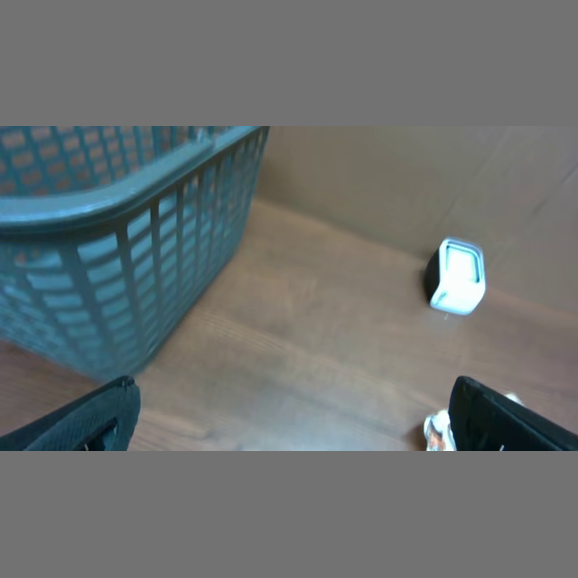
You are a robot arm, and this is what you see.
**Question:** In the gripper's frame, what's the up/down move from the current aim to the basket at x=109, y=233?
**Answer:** up 0.021 m

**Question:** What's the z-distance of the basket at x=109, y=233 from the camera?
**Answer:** approximately 0.192 m

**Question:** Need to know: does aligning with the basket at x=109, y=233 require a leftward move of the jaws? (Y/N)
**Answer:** Y

